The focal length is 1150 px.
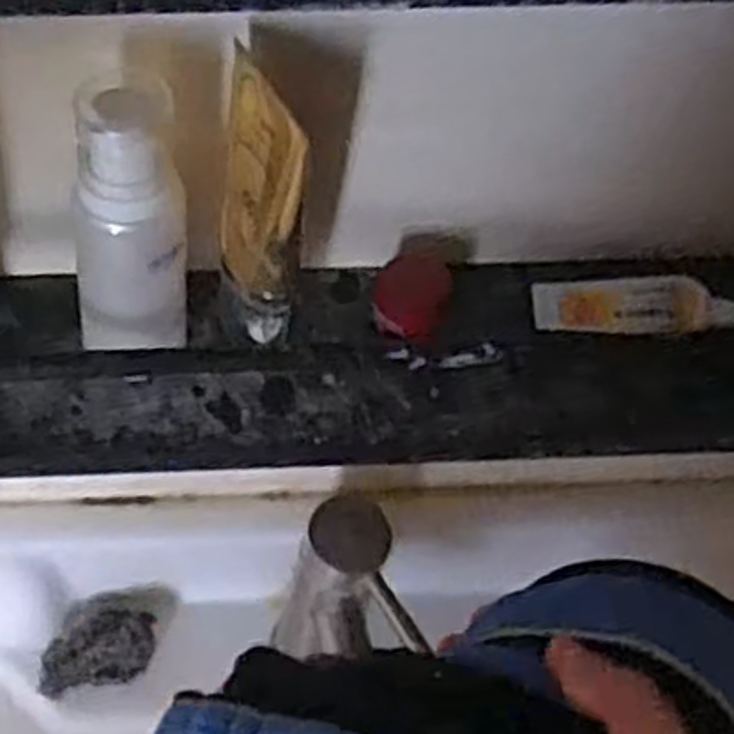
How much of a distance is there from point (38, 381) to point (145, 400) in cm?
4.7

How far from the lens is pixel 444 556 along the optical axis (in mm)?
729

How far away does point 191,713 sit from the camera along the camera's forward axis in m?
0.374

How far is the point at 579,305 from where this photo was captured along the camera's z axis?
1.749 feet

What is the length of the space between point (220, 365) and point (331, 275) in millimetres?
71

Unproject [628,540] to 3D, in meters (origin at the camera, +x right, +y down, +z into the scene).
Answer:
(0.161, 0.109, 0.751)

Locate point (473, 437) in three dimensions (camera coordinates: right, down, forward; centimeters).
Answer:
(4.3, 3.0, 48.9)

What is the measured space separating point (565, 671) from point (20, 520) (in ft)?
1.437

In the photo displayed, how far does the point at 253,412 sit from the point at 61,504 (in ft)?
0.892

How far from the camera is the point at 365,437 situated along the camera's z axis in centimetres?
48.0

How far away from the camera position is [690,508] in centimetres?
76.0

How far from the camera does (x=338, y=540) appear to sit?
608mm

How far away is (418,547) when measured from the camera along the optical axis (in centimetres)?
72.6

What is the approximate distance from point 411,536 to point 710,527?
189mm

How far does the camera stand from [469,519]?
2.417ft

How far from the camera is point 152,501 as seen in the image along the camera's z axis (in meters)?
0.717

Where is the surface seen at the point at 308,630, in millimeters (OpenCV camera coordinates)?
(-34, 148, 646)

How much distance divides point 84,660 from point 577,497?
0.328m
